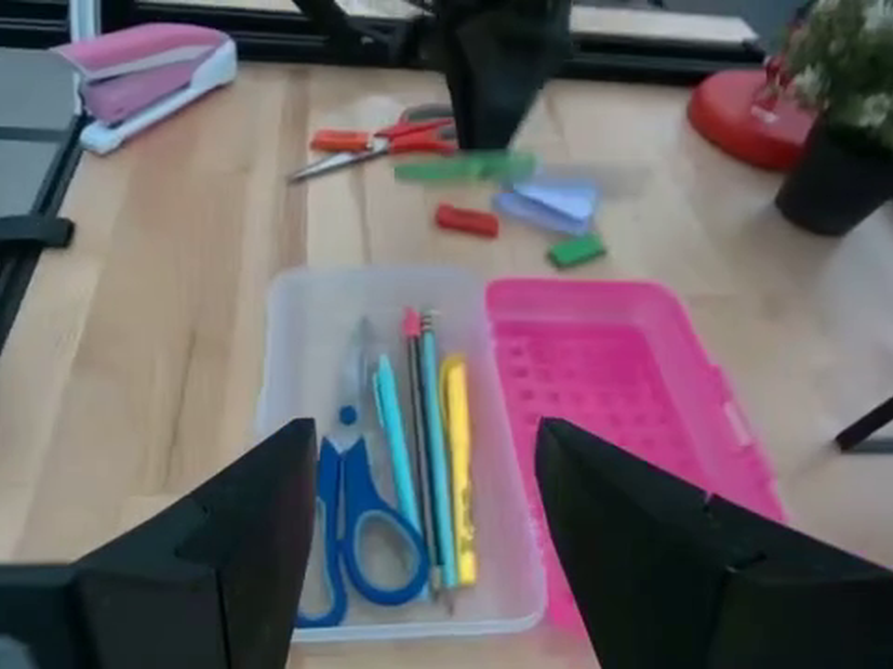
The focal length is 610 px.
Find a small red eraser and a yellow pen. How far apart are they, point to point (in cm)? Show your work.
Small red eraser: pixel (458, 220), depth ≈ 46.8 cm
Yellow pen: pixel (453, 372), depth ≈ 36.3 cm
Offset in the image plane ≈ 11.4 cm
Depth offset = 46.8 - 36.3 = 10.5 cm
Total distance = √(offset in the image plane² + depth offset²) = √(11.4² + 10.5²) = 15.5 cm
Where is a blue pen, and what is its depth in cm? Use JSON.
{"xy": [445, 539], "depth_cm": 30.4}
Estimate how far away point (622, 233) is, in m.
0.483
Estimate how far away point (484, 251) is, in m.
0.455
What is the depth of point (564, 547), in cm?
9.3
